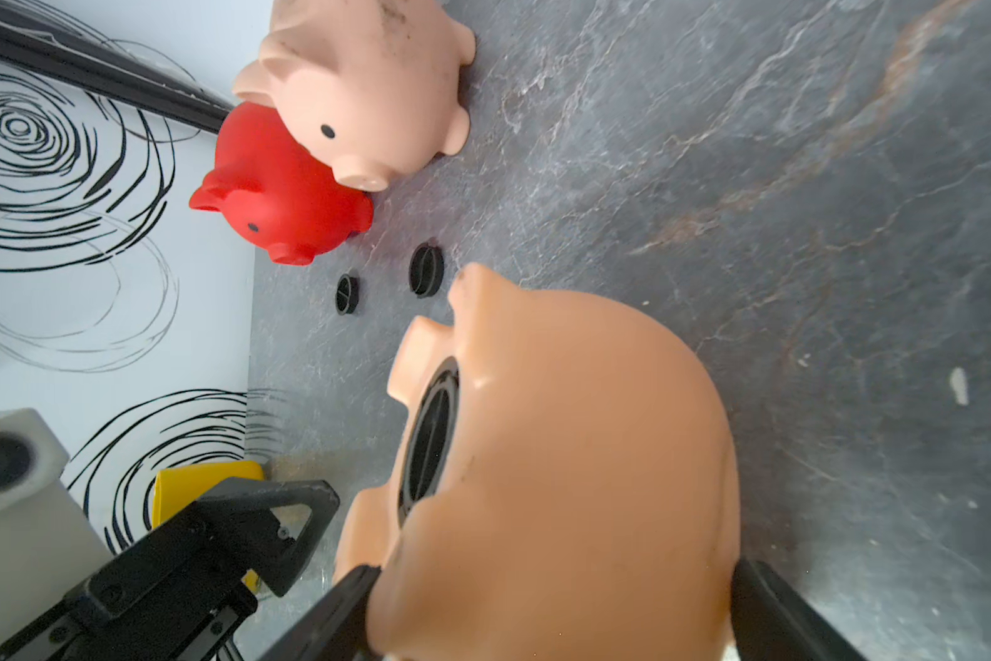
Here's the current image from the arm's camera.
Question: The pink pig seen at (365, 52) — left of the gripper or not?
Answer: yes

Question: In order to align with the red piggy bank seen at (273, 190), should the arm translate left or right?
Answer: left

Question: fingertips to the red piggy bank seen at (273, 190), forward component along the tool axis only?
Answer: 254 millimetres

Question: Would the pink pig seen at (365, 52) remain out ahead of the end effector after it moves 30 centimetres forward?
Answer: no

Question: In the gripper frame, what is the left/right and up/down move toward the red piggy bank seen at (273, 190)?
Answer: left: 213 millimetres and up: 45 millimetres

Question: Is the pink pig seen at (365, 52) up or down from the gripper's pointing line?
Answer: up

